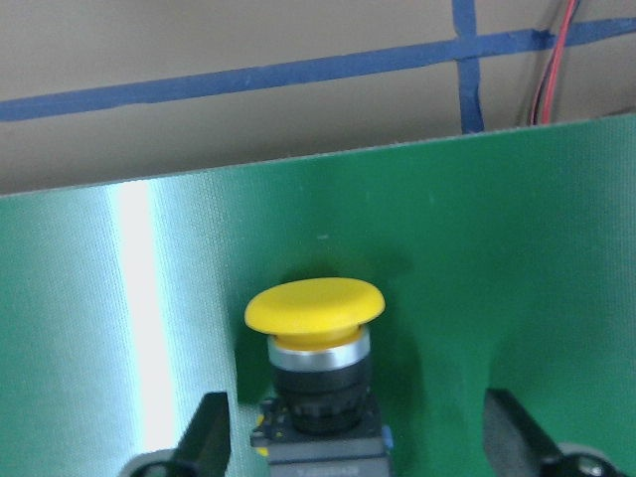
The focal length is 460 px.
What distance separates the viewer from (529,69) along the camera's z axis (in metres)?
0.210

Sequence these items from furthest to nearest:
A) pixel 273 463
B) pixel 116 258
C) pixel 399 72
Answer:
1. pixel 399 72
2. pixel 116 258
3. pixel 273 463

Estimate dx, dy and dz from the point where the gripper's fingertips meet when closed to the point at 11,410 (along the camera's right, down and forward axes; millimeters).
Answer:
(-120, 3, 1)

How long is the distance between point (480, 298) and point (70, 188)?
0.137 metres

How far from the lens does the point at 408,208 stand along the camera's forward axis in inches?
5.81

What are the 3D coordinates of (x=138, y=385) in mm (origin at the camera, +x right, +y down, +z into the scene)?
(-62, 50, 158)

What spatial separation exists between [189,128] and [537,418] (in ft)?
0.612

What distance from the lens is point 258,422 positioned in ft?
0.509

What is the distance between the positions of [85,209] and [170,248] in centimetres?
3.0

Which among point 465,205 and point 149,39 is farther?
point 149,39

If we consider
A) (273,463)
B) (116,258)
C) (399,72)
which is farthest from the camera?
(399,72)

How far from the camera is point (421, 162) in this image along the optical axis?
5.71 inches

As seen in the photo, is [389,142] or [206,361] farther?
[389,142]

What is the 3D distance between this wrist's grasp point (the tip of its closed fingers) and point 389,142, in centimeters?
11.8

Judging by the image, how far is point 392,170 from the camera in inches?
5.74

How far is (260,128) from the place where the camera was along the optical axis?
0.217 meters

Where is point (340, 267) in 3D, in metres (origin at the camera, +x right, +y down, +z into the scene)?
(0.007, 0.010, 0.151)

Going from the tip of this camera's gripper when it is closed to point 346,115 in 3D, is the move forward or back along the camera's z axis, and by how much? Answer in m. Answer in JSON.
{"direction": "forward", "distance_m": 0.055}

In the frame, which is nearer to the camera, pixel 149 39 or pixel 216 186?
pixel 216 186

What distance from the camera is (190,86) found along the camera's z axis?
0.217m

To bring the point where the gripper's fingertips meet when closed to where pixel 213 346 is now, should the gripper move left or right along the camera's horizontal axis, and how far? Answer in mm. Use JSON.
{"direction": "left", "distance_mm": 48}

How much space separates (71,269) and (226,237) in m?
0.054

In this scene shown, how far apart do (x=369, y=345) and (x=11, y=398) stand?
0.415ft

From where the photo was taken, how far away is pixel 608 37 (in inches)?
8.19

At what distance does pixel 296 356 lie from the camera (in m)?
0.130

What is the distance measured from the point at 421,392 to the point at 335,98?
0.134m

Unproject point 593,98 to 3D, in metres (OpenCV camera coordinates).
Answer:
(0.125, -0.064, 0.211)
